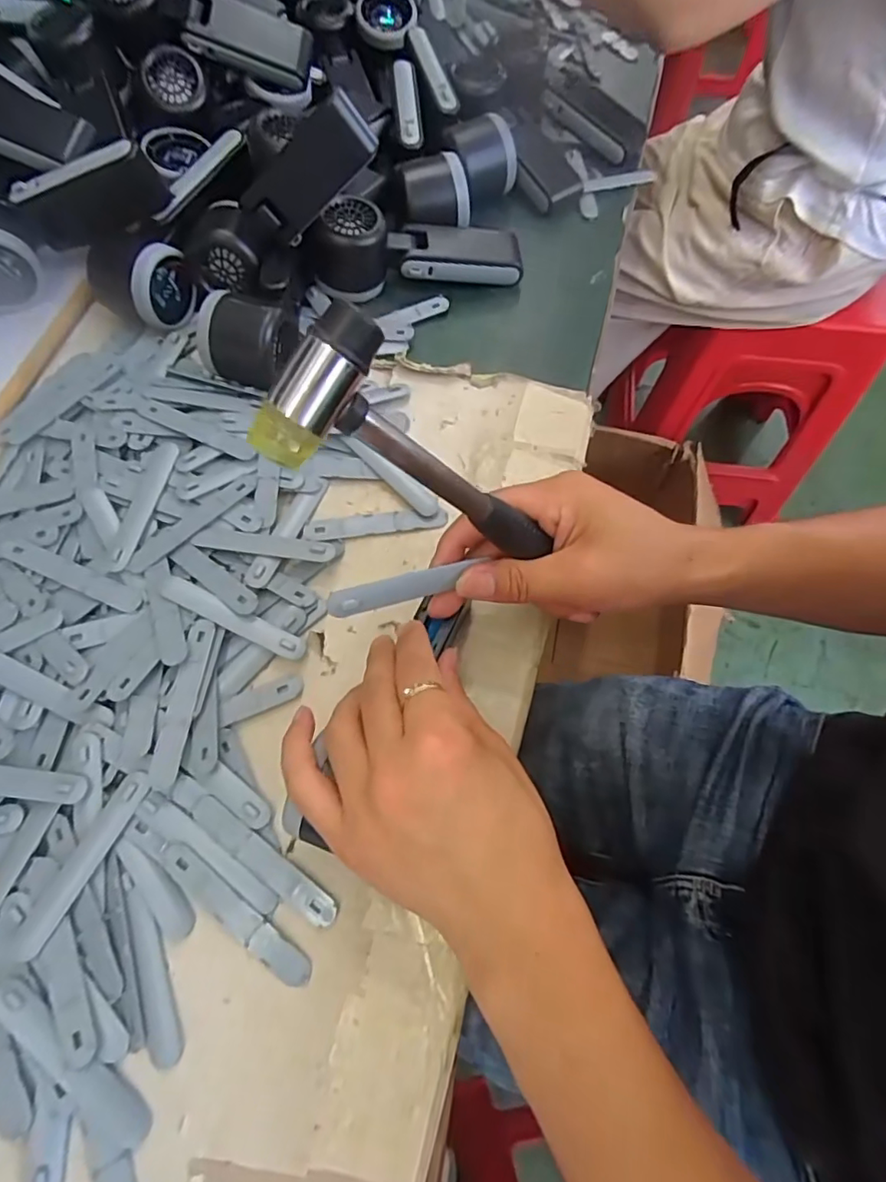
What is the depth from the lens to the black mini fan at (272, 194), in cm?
40.0
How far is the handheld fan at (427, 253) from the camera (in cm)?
44.5
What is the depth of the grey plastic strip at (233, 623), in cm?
33.6
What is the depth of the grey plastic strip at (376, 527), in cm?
37.8
